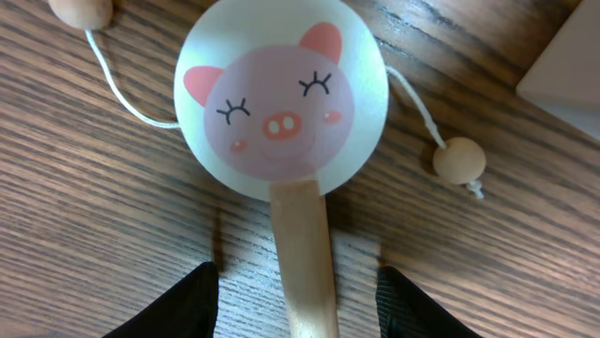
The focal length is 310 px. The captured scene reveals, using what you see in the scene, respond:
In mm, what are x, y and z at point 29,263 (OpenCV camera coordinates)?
(-91, 31, 101)

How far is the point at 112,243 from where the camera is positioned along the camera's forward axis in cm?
9.7

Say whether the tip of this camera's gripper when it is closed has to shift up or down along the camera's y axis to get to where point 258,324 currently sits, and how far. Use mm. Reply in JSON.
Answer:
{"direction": "down", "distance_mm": 21}

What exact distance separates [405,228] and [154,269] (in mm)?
82

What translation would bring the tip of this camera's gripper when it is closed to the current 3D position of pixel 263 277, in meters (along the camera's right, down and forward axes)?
(-0.011, 0.002, 0.005)

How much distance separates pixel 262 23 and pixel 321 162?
3.3cm

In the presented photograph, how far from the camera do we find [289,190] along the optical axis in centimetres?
7.5

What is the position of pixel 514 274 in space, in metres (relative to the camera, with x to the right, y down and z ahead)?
(0.068, 0.033, 0.096)

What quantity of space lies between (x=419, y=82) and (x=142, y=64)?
71 mm

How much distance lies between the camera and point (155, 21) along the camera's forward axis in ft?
0.241

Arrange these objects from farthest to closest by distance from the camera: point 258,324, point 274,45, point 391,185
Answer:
point 258,324
point 391,185
point 274,45

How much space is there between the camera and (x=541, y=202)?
0.286 feet

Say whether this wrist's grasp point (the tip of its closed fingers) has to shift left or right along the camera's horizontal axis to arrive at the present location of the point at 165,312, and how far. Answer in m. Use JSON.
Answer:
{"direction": "left", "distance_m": 0.028}

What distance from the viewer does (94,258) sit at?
3.93 inches

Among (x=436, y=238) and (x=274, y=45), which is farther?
(x=436, y=238)

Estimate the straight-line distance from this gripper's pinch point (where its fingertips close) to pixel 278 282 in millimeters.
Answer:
9

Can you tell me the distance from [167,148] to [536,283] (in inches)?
4.80

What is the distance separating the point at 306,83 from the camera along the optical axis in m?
0.068

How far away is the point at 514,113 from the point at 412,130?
0.087 ft

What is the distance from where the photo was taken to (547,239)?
0.091 metres

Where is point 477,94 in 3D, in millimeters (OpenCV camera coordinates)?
(45, -19, 77)

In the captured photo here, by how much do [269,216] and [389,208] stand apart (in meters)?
0.036

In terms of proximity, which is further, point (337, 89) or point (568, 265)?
point (568, 265)

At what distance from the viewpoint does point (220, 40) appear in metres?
0.067

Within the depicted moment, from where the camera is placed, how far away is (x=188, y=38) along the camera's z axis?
68 millimetres

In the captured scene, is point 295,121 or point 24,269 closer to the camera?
point 295,121

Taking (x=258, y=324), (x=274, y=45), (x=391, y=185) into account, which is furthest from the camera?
(x=258, y=324)
